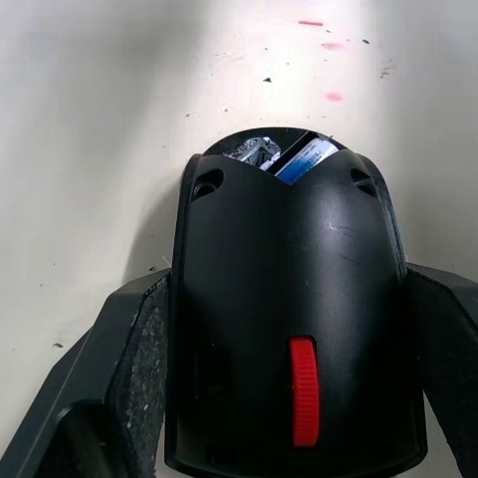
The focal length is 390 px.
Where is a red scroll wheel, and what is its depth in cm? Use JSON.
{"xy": [305, 380], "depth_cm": 7.3}
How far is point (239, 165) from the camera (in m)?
0.106
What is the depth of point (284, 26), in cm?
17.6
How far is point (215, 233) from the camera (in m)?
0.097
